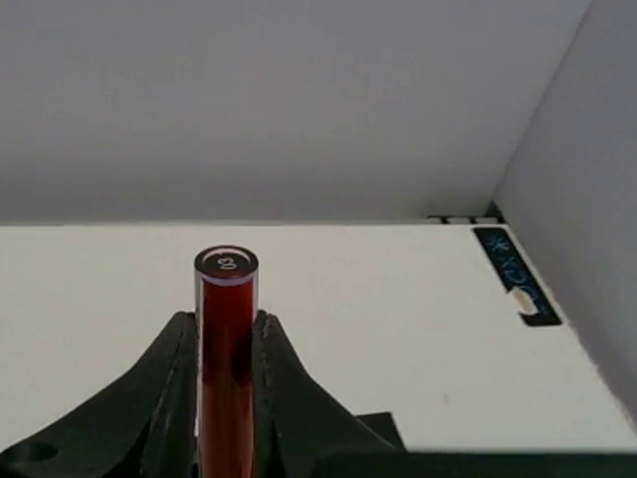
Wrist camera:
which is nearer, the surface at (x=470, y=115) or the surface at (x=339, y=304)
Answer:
The surface at (x=339, y=304)
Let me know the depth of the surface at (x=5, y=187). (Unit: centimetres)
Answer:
51.1 cm
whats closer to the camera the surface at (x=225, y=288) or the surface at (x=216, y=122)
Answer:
The surface at (x=225, y=288)
